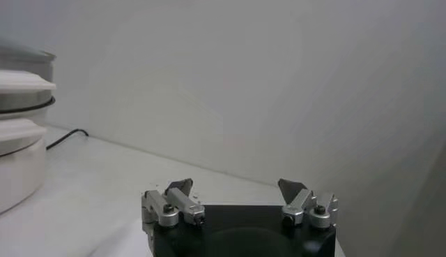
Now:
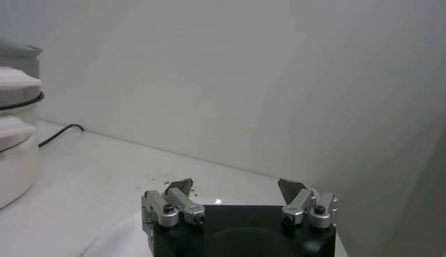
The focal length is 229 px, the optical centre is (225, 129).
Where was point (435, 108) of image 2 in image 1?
[436, 122]
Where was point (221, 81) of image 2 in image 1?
[226, 90]
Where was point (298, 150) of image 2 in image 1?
[300, 160]
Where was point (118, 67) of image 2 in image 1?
[125, 74]
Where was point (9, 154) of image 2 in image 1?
[19, 156]
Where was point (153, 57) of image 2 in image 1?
[160, 66]
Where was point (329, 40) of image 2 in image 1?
[331, 53]
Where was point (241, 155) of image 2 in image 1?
[243, 163]
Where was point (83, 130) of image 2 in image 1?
[87, 136]
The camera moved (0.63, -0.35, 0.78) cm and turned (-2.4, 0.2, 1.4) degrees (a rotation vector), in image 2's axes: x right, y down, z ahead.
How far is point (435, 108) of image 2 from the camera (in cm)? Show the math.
Same point in image 1: (436, 122)
Lens distortion: small
Corrected for the turn = (436, 122) rotated by (2.4, -0.2, -1.4) degrees = (435, 107)
Parallax in y = 107 - 108 = -1 px, too small to triangulate
Depth by eye ≈ 50.3 cm
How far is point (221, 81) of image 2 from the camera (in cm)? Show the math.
Same point in image 1: (226, 90)
Lens distortion: small
Corrected for the turn = (226, 90) rotated by (2.4, -0.2, -1.4) degrees = (224, 80)
Parallax in x = 224 - 221 = 3 px, too small to triangulate
Depth by eye ≈ 55.9 cm
